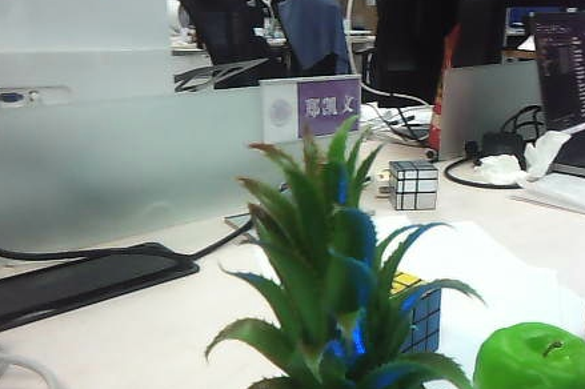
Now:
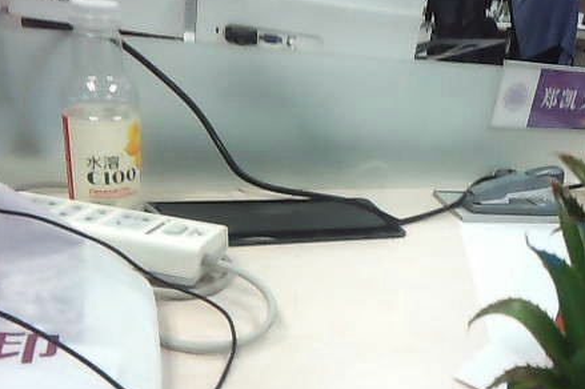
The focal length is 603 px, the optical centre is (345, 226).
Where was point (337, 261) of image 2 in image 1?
[128, 315]
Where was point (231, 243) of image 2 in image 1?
out of view
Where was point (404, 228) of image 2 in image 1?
[197, 263]
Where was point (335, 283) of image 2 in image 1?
[126, 339]
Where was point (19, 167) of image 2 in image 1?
out of view
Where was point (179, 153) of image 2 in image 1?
out of view
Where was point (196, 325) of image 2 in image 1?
out of view
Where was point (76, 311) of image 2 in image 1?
out of view
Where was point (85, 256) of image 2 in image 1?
out of view
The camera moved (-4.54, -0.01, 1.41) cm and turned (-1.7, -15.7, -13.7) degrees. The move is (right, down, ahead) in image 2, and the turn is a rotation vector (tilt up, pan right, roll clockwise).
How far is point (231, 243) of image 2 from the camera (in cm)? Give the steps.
Same point in image 1: out of view, so can't triangulate
Depth: about 57.5 cm
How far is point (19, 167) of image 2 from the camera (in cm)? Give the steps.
Same point in image 1: out of view, so can't triangulate
Depth: about 60.5 cm
